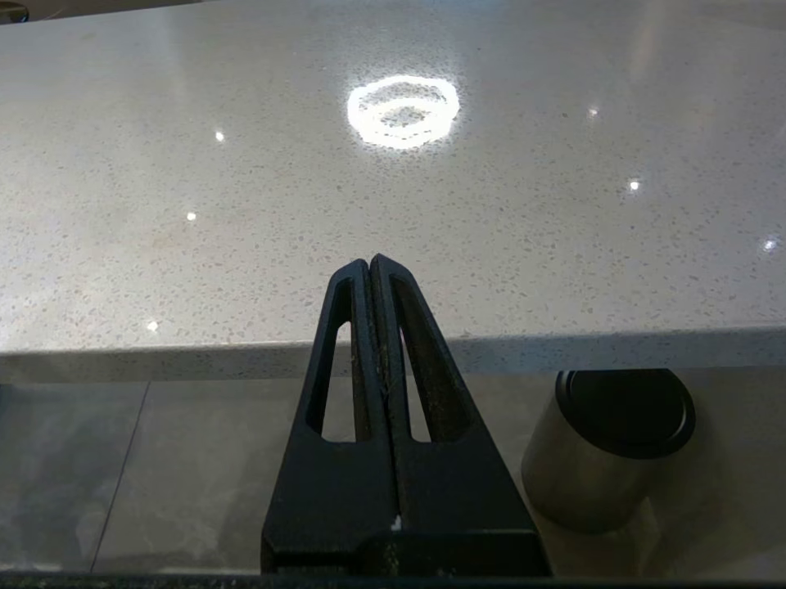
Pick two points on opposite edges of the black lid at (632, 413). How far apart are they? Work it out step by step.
Real size ~ 19.6 cm
Edge pixels: (564, 415), (695, 413)
Size in the image = sqrt((695 - 564)**2 + (415 - 413)**2) = 131 px
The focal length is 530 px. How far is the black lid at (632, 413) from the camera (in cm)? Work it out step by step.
Distance from the camera = focal length * real size / size in the image = 530 * 19.6 / 131 = 79.3 cm
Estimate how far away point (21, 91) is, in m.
0.599
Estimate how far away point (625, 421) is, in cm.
80.6
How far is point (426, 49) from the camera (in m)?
0.553
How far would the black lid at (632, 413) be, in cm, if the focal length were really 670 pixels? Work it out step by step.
Distance from the camera = focal length * real size / size in the image = 670 * 19.6 / 131 = 100.2 cm
